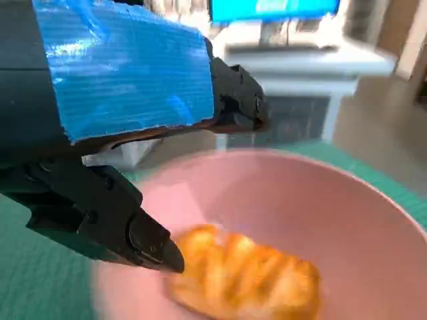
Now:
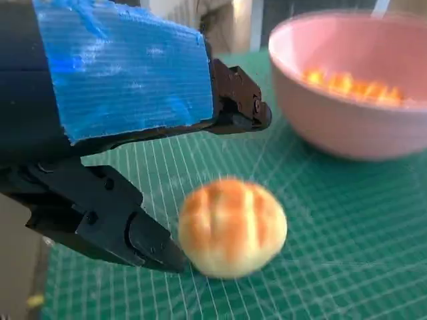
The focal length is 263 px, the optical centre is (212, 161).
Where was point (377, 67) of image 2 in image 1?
[303, 212]
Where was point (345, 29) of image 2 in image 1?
[259, 165]
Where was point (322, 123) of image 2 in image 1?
out of view
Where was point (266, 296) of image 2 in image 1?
out of view
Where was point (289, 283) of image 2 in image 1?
out of view
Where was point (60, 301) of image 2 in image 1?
out of view
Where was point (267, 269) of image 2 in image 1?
out of view
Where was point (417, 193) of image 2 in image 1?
out of view
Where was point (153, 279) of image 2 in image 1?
out of view
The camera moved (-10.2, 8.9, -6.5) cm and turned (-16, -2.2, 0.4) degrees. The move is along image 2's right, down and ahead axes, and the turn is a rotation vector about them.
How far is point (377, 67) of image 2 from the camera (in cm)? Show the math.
In image 1: (303, 212)
Lens distortion: small
Without the rotation = (303, 212) rotated by (16, 2.2, -0.4) degrees = (313, 137)
Disparity in y = 137 - 67 = 70 px
Pixels from centre = 137 - 161 = -24 px
Depth = (focal length · move down - pixels from centre · move ahead) / disparity = (263 · 8.9 - (-24) · (-6.5)) / 70 = (2340.7 - 156) / 70 = 2184.7 / 70 = 31.2 cm
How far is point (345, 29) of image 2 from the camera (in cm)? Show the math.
In image 1: (259, 165)
Lens distortion: small
Without the rotation = (259, 165) rotated by (16, 2.2, -0.4) degrees = (271, 89)
Disparity in x = 271 - 345 = -74 px
Pixels from centre = 271 - 212 = 59 px
Depth = (focal length · move right - pixels from centre · move ahead) / disparity = (263 · (-10.2) - 59 · (-6.5)) / (-74) = (-2682.6 - (-383.5)) / (-74) = -2299.1 / (-74) = 31.1 cm
